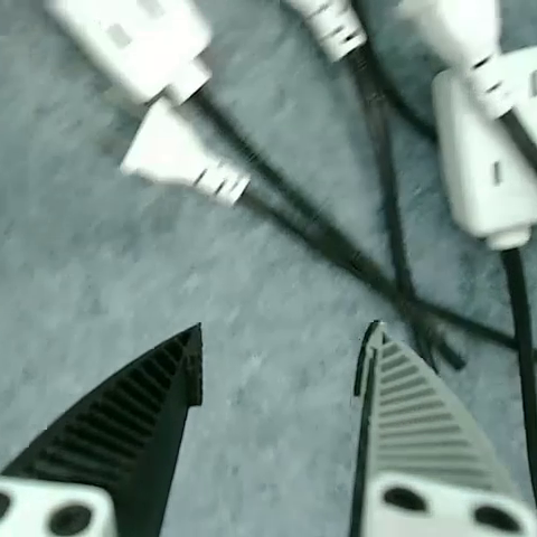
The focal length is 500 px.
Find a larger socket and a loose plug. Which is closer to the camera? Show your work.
Larger socket: at (495, 144), depth ≈ 13.7 cm
Loose plug: at (180, 159), depth ≈ 16.4 cm
Compare the depths: 13.7 < 16.4
Closer to the camera: larger socket
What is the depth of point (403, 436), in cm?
8.8
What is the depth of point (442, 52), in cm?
13.4
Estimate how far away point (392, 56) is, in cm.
15.4
